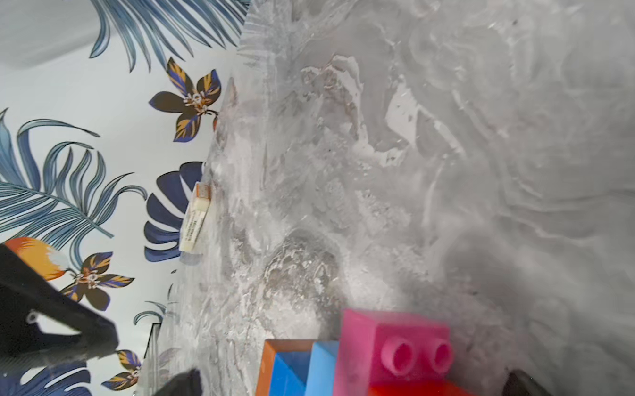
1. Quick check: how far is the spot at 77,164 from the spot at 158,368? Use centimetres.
Just about 32 cm.
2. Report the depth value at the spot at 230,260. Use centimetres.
Depth: 31 cm.
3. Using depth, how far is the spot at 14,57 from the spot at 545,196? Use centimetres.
It comes to 64 cm.
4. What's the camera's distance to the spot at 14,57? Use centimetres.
Close to 48 cm.
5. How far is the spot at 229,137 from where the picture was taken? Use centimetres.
Roughly 40 cm from the viewpoint.
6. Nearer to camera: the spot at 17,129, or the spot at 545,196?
Going with the spot at 545,196.
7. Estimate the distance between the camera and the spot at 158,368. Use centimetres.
Somewhere near 47 cm.
